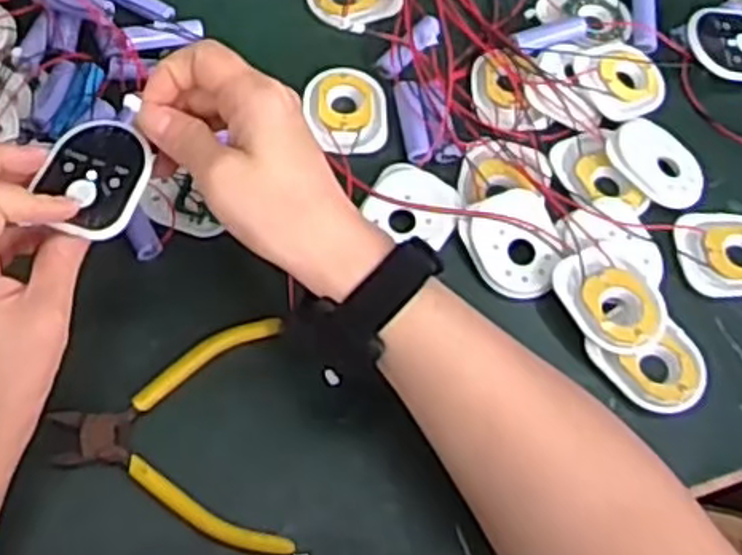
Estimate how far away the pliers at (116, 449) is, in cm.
46.0
